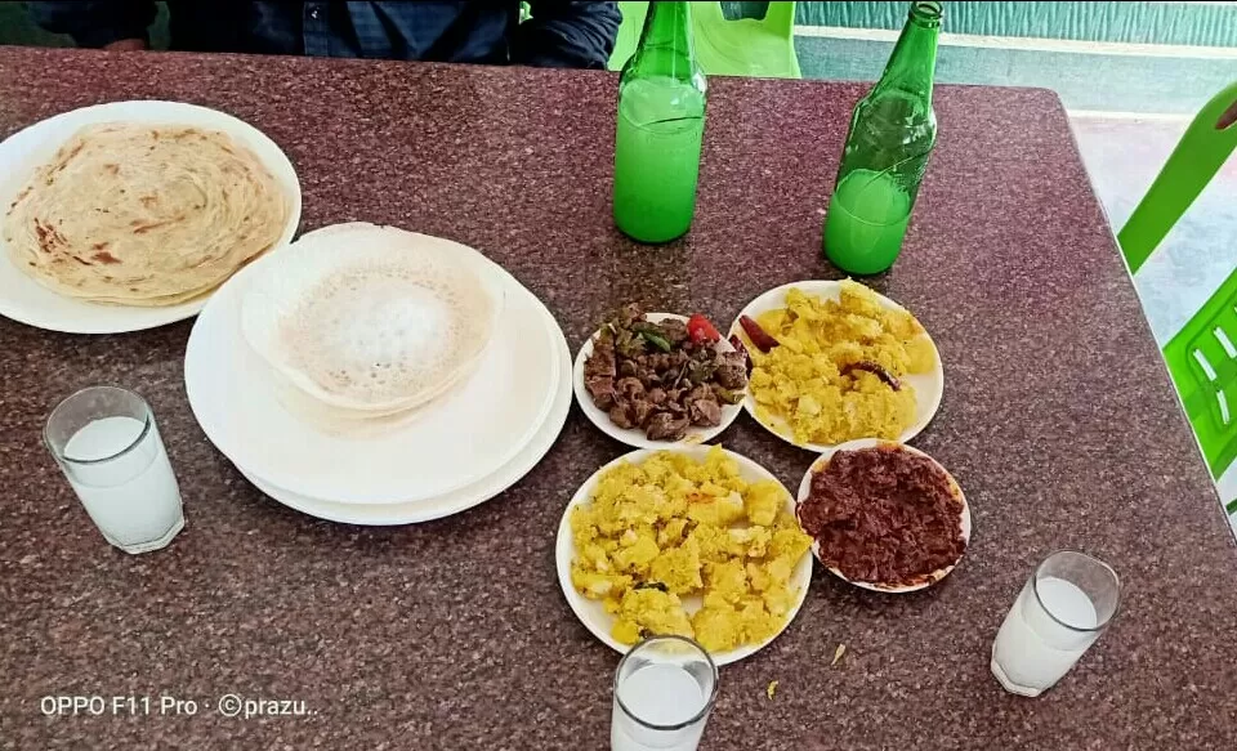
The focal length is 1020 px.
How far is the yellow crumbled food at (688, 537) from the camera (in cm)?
95.6
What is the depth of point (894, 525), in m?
1.021
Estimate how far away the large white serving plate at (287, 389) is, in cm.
100.8
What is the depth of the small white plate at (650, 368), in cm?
107.0
